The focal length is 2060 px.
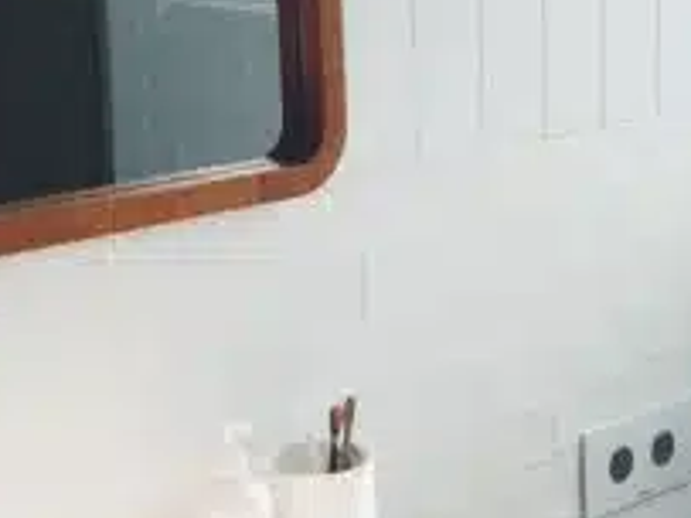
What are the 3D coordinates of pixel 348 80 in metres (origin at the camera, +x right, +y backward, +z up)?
(0.00, -1.94, 0.17)

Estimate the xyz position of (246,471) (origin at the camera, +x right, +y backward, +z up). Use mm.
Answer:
(-87, -1855, -190)

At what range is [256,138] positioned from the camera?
1877 millimetres

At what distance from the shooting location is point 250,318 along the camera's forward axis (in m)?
1.91

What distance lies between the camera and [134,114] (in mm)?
1784

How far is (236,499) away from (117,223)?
0.26 meters

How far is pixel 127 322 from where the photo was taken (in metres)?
1.81

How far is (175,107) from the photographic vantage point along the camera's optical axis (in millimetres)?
1806

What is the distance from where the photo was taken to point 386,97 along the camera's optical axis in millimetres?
1979

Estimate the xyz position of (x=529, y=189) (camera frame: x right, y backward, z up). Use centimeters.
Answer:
(19, -213, 7)

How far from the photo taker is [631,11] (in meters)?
2.20

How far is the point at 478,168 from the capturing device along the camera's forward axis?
2.07 m

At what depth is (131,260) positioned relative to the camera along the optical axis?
1.80 metres

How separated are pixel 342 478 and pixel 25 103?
0.43 m
